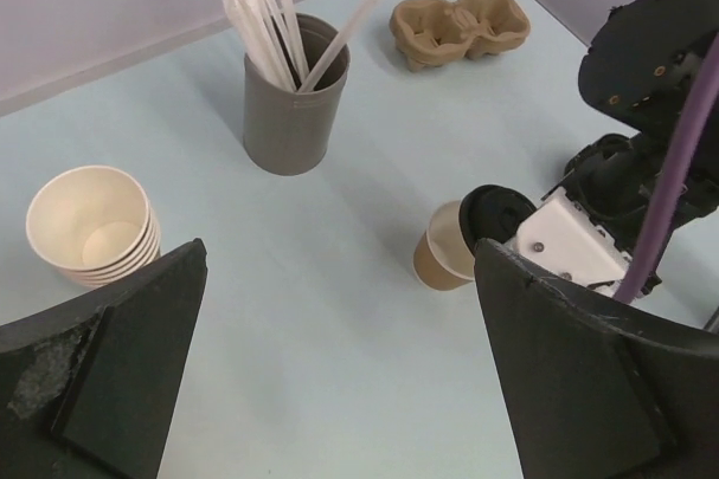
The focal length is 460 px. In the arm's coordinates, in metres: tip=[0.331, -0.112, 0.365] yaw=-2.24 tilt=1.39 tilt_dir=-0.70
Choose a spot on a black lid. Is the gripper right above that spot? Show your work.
Black lid: at (494, 212)
Where the gripper would land: (283, 388)
Gap right in the image ≈ 0.168 m
Gap up in the image ≈ 0.128 m
Image right, in the arm's axes = (cos(yaw), sin(yaw)) = (cos(-2.24), sin(-2.24)) = (-0.620, -0.784)
Image up, in the arm's axes = (-sin(yaw), cos(yaw)) = (0.784, -0.620)
Move = gap right × image right + gap up × image up = 0.168 × (-0.620, -0.784) + 0.128 × (0.784, -0.620) = (-0.004, -0.211) m
Target = tip + move = (0.331, -0.112) + (-0.004, -0.211) = (0.327, -0.323) m
Distance to move = √((-0.004)² + (-0.211)²) = 0.211 m
Lined up (within 0.02 m)? 0.211 ≥ 0.02, so no
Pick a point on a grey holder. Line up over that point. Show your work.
Grey holder: at (286, 124)
Where the gripper would land: (283, 388)
Gap right in the image ≈ -0.016 m
Gap up in the image ≈ 0.238 m
Image right, in the arm's axes = (cos(yaw), sin(yaw)) = (cos(-2.24), sin(-2.24)) = (-0.620, -0.784)
Image up, in the arm's axes = (-sin(yaw), cos(yaw)) = (0.784, -0.620)
Move = gap right × image right + gap up × image up = -0.016 × (-0.620, -0.784) + 0.238 × (0.784, -0.620) = (0.197, -0.135) m
Target = tip + move = (0.331, -0.112) + (0.197, -0.135) = (0.528, -0.247) m
Distance to move = √(0.197² + (-0.135)²) = 0.239 m
Lined up before the move (within 0.02 m)? 0.239 ≥ 0.02, so no
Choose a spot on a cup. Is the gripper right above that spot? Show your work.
Cup: at (443, 260)
Where the gripper would land: (283, 388)
Gap right in the image ≈ 0.146 m
Gap up in the image ≈ 0.109 m
Image right, in the arm's axes = (cos(yaw), sin(yaw)) = (cos(-2.24), sin(-2.24)) = (-0.620, -0.784)
Image up, in the arm's axes = (-sin(yaw), cos(yaw)) = (0.784, -0.620)
Move = gap right × image right + gap up × image up = 0.146 × (-0.620, -0.784) + 0.109 × (0.784, -0.620) = (-0.005, -0.182) m
Target = tip + move = (0.331, -0.112) + (-0.005, -0.182) = (0.326, -0.294) m
Distance to move = √((-0.005)² + (-0.182)²) = 0.182 m
Lined up (within 0.02 m)? 0.182 ≥ 0.02, so no
